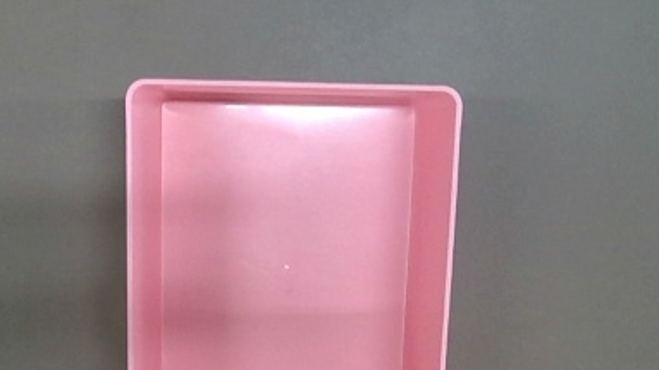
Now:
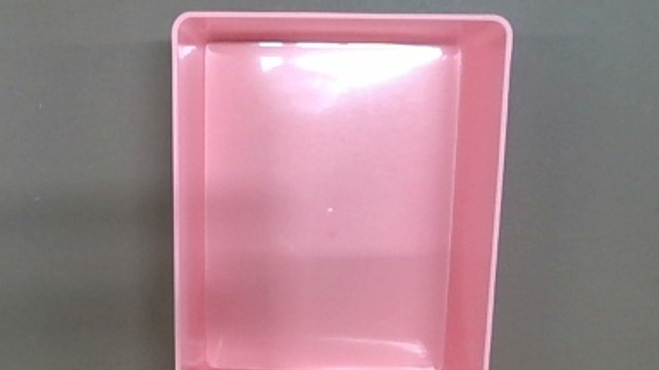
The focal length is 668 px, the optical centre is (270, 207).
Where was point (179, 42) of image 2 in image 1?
[135, 106]
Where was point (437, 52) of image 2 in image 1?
[392, 114]
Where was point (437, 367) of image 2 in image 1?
out of view
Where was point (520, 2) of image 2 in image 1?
[472, 65]
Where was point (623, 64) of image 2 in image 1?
[571, 127]
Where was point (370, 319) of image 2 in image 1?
out of view
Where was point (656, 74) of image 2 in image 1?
[602, 137]
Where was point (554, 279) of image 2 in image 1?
[507, 334]
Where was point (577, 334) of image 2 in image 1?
out of view
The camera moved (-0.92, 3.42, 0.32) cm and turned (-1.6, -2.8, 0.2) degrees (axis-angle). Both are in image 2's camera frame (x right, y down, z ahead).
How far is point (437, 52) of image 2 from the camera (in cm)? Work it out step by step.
Same point in image 1: (392, 114)
Lens distortion: small
With the camera's turn undone = (392, 114) rotated by (1.6, 2.8, -0.2) degrees = (426, 93)
Parallax in y = 93 - 52 = 41 px
Pixels from centre = 93 - 207 = -114 px
Depth = (focal length * move down - pixels from centre * move ahead) / parallax = (668 * 3.42 - (-114) * 0.32) / 41 = (2284.56 - (-36.48)) / 41 = 2321.04 / 41 = 56.6 cm
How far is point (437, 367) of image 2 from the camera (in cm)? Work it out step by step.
Same point in image 1: out of view, so can't triangulate
Estimated depth: about 61.3 cm
